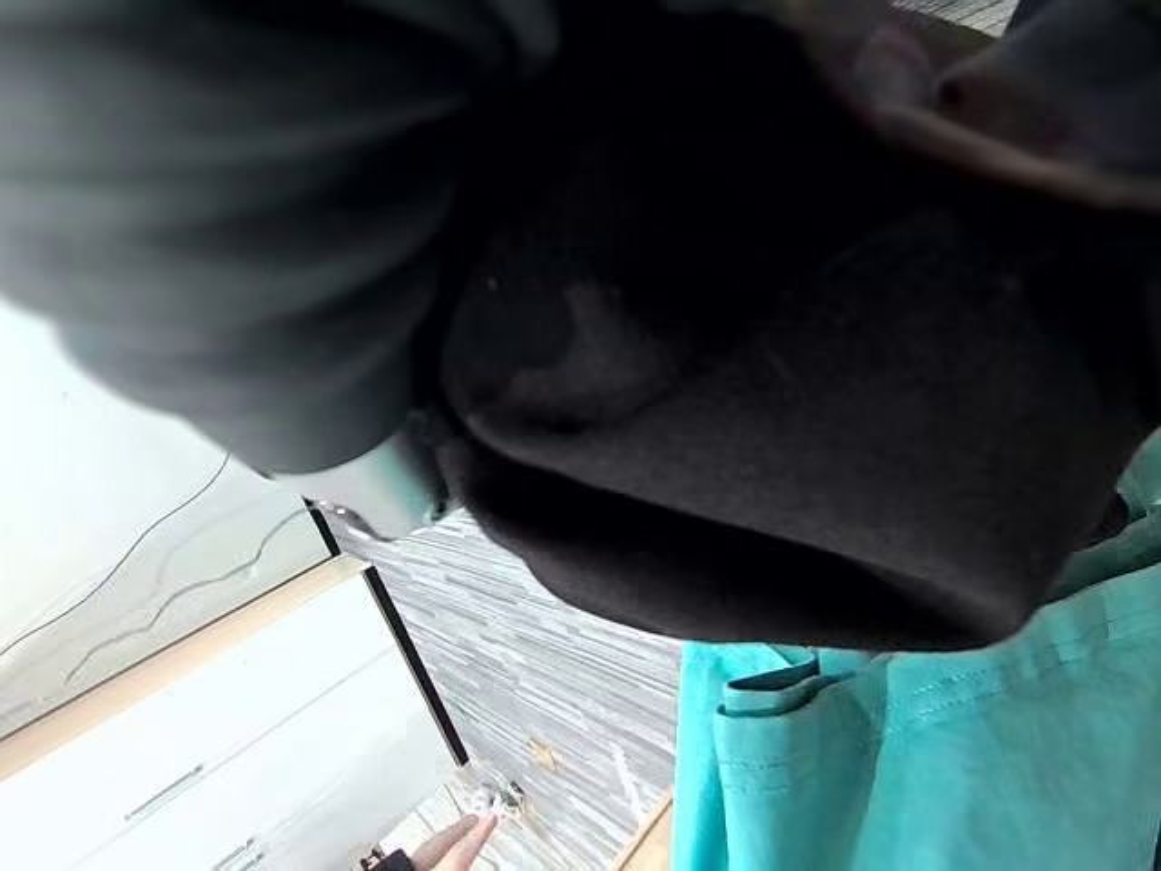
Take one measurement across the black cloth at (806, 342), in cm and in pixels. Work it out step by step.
True size ≈ 8.1 cm
Edges: (661, 632), (902, 152)
Size in pixels = √((902 - 661)² + (632 - 152)²) = 537 px
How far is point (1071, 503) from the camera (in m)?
0.080
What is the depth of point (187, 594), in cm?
162.5
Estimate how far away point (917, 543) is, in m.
0.075
